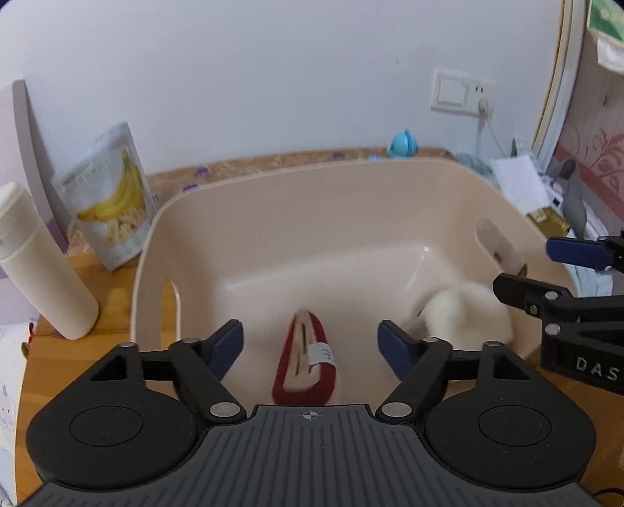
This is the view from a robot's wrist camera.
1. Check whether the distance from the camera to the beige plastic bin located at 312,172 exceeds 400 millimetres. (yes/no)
No
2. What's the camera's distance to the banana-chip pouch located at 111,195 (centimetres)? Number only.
28.1
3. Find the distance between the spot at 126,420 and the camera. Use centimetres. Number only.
4.9
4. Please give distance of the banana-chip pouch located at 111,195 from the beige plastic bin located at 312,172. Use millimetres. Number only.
239
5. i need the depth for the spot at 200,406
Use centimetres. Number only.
6.1
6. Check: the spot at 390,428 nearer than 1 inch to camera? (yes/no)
No
